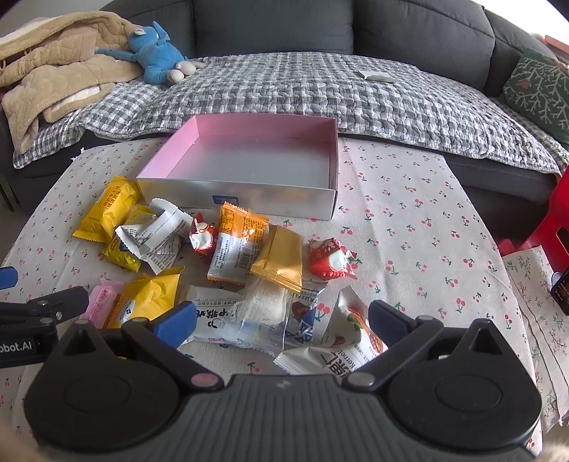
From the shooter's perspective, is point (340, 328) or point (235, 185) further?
point (235, 185)

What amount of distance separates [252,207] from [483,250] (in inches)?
12.16

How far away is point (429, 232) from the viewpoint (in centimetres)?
29.7

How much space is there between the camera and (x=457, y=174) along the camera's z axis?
47.6 centimetres

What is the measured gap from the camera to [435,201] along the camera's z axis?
1.098 ft

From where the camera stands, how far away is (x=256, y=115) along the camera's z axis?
0.412 meters

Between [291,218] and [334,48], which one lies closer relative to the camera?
[291,218]

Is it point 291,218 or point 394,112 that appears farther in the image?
point 394,112

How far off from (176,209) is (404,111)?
0.432m

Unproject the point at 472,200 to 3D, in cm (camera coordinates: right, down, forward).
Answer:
(47.8, -10.4, 53.7)

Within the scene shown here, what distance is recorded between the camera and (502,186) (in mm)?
467

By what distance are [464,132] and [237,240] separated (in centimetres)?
49.5

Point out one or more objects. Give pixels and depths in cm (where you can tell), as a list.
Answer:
- clear packet (263,309)
- white nut packet (341,341): 18.5 cm

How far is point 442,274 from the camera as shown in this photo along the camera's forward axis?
0.257 m

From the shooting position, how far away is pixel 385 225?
30.6 centimetres

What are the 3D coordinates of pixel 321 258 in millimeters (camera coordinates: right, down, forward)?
(34, 15, 230)

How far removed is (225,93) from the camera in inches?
18.00

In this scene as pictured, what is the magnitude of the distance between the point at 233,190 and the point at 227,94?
28.8 centimetres
